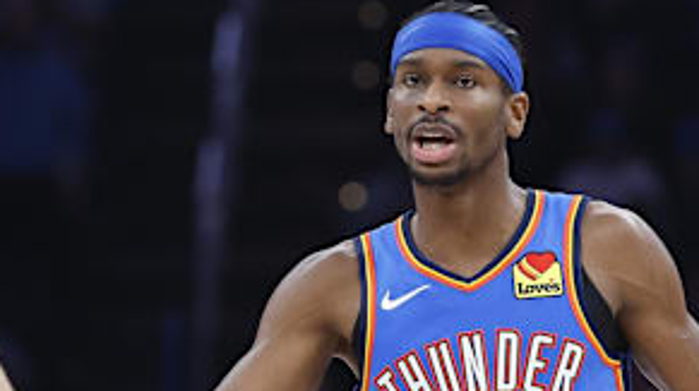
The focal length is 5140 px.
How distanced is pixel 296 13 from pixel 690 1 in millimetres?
2680

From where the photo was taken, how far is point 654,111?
26.9 meters

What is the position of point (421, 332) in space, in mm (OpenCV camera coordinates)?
(152, 288, 10811)

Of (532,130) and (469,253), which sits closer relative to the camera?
(469,253)

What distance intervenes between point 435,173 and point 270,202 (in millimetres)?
17110

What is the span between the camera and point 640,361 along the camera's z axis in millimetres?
10925

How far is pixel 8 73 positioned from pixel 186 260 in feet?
5.11

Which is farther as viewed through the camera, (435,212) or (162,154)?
(162,154)

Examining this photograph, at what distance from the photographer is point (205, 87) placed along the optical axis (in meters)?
29.2

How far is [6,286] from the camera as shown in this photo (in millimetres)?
26395

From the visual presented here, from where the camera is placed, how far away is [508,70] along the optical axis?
437 inches

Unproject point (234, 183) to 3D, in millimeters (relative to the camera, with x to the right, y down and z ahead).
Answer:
(-629, -66, 28011)

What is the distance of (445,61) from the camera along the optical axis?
1096 cm

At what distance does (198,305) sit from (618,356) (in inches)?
583

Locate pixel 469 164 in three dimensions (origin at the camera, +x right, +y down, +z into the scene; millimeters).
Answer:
(255, -66, 10943)

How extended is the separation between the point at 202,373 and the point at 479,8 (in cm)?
1402

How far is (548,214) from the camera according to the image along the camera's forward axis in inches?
435

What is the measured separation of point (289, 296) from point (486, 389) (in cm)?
74

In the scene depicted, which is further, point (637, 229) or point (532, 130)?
point (532, 130)

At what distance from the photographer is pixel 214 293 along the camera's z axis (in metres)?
25.6

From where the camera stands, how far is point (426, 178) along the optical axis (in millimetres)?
10994
